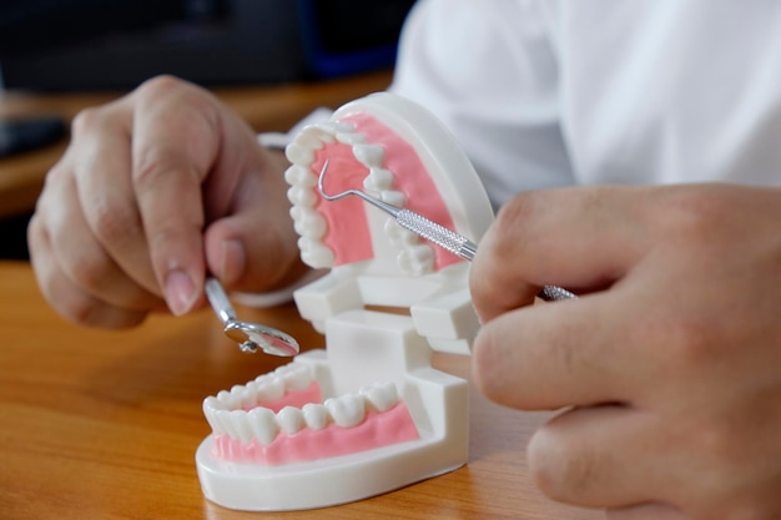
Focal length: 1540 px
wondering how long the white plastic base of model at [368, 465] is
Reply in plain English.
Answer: The length of the white plastic base of model at [368, 465] is about 77 millimetres.
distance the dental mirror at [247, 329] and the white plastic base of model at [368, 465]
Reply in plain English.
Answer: The distance of the dental mirror at [247, 329] from the white plastic base of model at [368, 465] is about 86 millimetres.
